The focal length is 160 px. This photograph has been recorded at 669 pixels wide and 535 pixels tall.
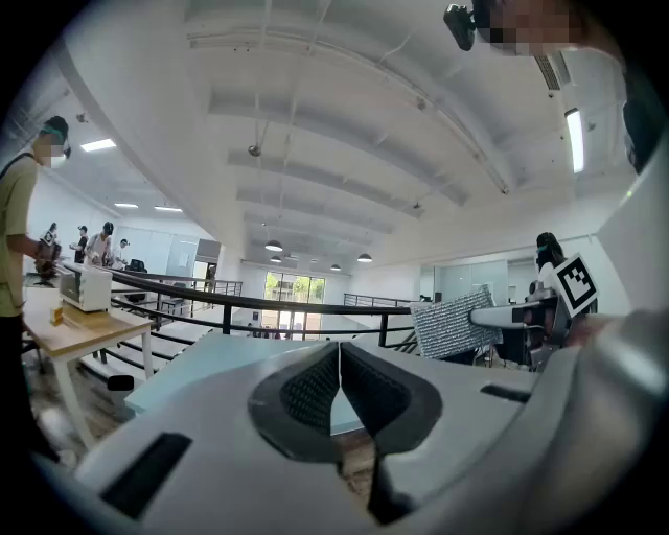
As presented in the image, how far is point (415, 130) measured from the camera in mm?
2003

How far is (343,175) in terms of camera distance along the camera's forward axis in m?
3.522

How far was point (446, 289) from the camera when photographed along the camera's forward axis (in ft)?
17.519

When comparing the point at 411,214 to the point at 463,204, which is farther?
the point at 411,214

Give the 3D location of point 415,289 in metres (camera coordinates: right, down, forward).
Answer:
(2.661, 0.789, 5.040)

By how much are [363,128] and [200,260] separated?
597.7 cm

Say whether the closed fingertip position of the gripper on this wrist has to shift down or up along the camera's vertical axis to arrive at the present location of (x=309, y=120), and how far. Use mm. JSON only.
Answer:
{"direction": "up", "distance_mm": 2465}

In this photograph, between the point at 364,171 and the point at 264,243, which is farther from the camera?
the point at 264,243

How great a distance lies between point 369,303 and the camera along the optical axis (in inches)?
250.37

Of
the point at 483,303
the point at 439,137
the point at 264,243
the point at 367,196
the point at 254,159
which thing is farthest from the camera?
the point at 264,243

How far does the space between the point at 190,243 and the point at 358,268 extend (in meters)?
6.519

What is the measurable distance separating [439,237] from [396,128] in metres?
3.392

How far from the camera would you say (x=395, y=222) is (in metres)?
5.262

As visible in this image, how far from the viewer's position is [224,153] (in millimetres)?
2572

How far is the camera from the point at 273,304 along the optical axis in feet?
3.848

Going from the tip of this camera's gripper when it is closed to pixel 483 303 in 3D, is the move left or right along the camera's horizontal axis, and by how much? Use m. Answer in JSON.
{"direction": "right", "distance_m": 0.214}

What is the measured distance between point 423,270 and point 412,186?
3475mm

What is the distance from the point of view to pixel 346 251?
7105 millimetres

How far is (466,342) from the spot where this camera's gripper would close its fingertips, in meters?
0.204

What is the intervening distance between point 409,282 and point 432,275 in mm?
1265

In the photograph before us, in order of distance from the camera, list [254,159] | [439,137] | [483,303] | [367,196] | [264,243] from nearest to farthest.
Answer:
[483,303]
[439,137]
[254,159]
[367,196]
[264,243]

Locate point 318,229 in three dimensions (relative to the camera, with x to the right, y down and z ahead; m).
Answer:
(-0.719, -1.425, 5.871)

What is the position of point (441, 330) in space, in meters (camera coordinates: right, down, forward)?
(0.159, 0.098, 0.207)

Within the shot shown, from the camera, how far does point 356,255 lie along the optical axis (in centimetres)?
703.8

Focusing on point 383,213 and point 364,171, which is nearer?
point 364,171

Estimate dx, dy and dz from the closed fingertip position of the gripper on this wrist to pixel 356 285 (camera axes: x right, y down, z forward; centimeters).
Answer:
(85.7, 78.1, 676.6)

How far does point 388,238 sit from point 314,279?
11.466 feet
